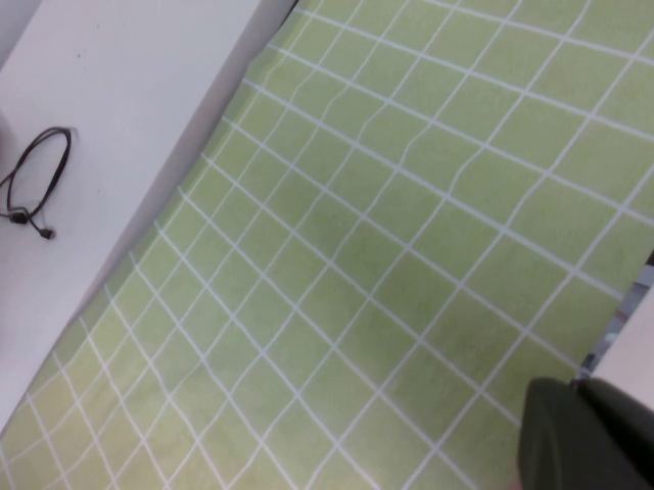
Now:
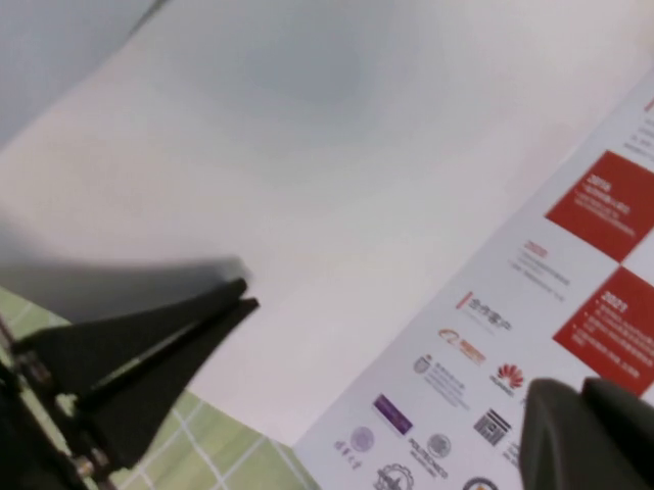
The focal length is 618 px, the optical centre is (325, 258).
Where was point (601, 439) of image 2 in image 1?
on the gripper
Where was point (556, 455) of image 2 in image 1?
on the gripper
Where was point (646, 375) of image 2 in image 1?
out of view
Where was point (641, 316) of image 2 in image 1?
out of view
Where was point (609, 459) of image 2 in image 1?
on the gripper
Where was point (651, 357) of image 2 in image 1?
out of view
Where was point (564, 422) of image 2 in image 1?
on the gripper
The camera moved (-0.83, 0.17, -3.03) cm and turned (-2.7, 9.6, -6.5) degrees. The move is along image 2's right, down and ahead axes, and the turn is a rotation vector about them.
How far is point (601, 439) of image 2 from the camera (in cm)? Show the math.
In image 1: it moves with the camera, so can't triangulate
Estimated depth ≈ 9.3 cm
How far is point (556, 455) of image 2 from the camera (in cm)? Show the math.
In image 1: it moves with the camera, so can't triangulate
Estimated depth ≈ 9.1 cm
